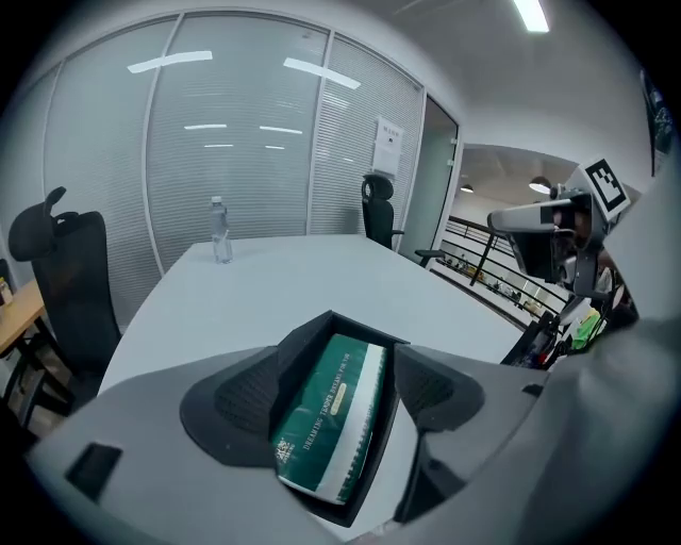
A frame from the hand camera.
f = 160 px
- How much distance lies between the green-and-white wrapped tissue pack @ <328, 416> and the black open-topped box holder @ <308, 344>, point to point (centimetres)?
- 8.3 cm
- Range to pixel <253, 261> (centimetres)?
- 54.9 cm
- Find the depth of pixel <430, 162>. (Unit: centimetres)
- 179.6 cm
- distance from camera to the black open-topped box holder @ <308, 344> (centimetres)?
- 17.9 cm
